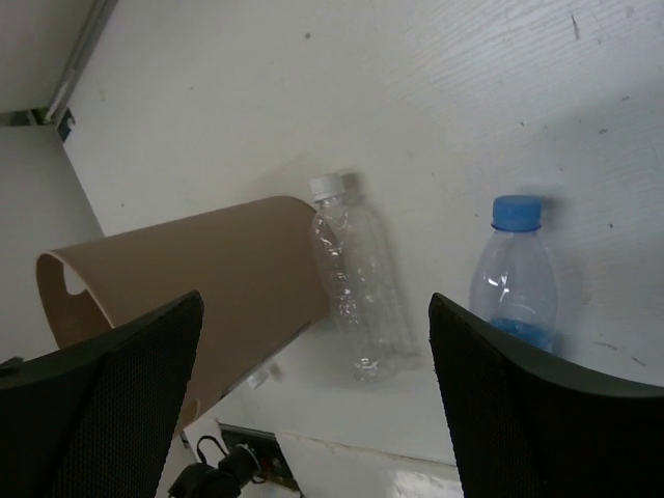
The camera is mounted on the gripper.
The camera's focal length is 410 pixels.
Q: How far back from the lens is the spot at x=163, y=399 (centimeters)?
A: 11.6 cm
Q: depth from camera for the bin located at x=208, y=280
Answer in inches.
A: 13.2 in
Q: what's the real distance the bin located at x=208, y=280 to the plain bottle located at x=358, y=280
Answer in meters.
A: 0.172 m
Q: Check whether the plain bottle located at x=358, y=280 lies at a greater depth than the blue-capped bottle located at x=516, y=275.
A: yes
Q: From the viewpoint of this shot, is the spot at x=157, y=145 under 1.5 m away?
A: yes
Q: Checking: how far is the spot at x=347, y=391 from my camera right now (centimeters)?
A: 53.3 cm
